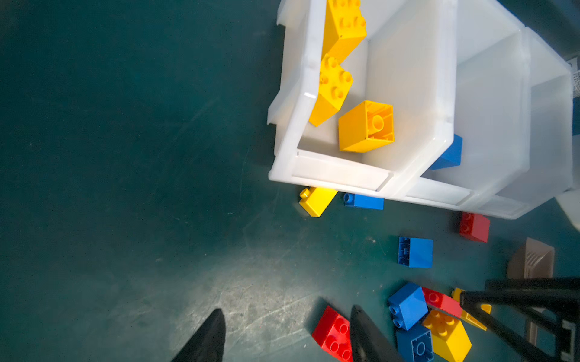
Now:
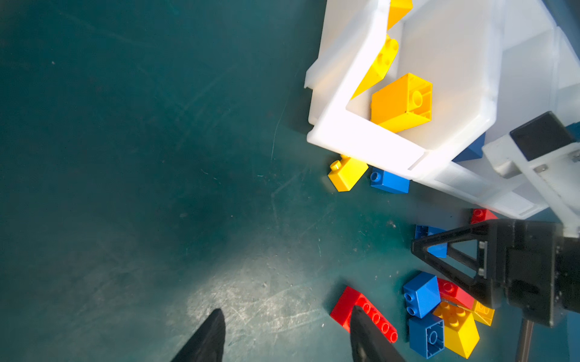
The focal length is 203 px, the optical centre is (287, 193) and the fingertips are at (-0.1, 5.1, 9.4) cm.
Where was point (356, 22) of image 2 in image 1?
[295, 74]
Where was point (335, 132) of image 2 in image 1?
[291, 170]
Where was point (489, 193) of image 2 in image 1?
[469, 200]
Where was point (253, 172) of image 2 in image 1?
[223, 211]
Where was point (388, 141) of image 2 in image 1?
[348, 169]
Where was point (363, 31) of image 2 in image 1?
[299, 86]
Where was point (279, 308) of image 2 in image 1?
[259, 334]
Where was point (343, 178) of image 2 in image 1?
[312, 206]
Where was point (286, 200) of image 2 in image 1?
[258, 232]
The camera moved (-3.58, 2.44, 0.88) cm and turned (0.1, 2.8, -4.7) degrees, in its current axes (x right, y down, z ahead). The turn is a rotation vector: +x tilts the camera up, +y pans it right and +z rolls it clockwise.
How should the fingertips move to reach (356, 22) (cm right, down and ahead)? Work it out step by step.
In image 1: (295, 74)
Lens distortion: small
With the camera's turn undone = (295, 74) rotated by (-0.1, -2.8, 4.7) degrees = (295, 75)
Parallax in x = 295 - 356 = -61 px
Pixels from centre = 295 - 287 = 8 px
Depth = (focal length * move right - pixels from centre * move ahead) / parallax = (203 * (-3.58) - 8 * 0.88) / (-61) = (-726.74 - 7.04) / (-61) = -733.78 / (-61) = 12.0 cm
Right of the camera ≈ 4.1 cm
Down from the camera ≈ -9.5 cm
From the fingertips = (right, down, depth) - fingertips = (4.1, -9.5, 12.0) - (-0.1, 5.1, 9.4) = (4.2, -14.6, 2.6) cm
If I closed now, would that point be between the fingertips? no
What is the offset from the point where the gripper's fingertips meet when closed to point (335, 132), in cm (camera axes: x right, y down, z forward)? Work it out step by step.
In image 1: (291, 170)
Lens distortion: small
With the camera's turn undone = (291, 170) rotated by (-0.1, -2.8, 4.7) degrees = (283, 170)
Parallax in x = 283 - 335 = -52 px
Pixels from centre = 283 - 287 = -4 px
Depth = (focal length * move right - pixels from centre * move ahead) / parallax = (203 * (-3.58) - (-4) * 0.88) / (-52) = (-726.74 - (-3.52)) / (-52) = -723.22 / (-52) = 13.9 cm
Right of the camera ≈ 3.3 cm
Down from the camera ≈ -3.9 cm
From the fingertips = (right, down, depth) - fingertips = (3.3, -3.9, 13.9) - (-0.1, 5.1, 9.4) = (3.4, -9.0, 4.5) cm
If I closed now, would that point be between the fingertips? no
